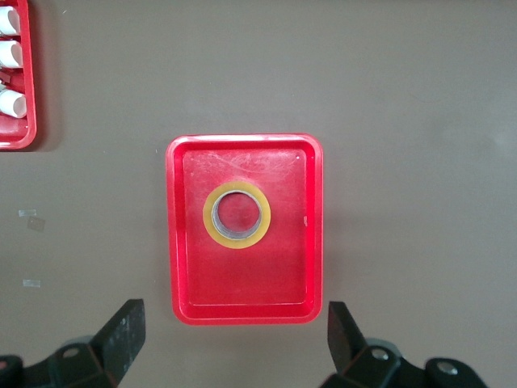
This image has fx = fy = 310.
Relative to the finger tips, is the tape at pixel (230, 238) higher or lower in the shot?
higher
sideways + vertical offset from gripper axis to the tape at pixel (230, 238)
36 mm to the left / 56 mm down
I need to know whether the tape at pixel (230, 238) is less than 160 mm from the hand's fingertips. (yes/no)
no
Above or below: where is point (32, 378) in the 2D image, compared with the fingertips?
below
